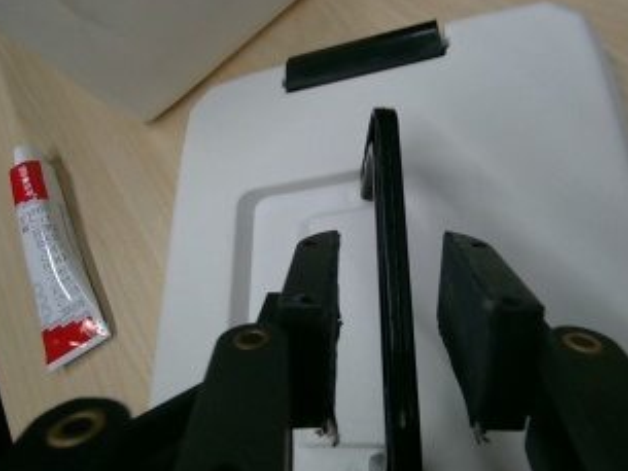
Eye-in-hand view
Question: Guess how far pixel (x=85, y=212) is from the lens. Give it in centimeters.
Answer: 25.7 centimeters

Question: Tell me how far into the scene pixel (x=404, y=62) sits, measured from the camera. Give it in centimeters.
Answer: 17.7 centimeters

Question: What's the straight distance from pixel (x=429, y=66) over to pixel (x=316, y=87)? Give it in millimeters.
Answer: 48 millimeters

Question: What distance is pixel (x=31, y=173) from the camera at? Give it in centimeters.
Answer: 25.6 centimeters

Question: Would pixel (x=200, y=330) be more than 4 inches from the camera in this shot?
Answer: yes

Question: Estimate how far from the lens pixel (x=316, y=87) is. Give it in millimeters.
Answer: 190 millimeters

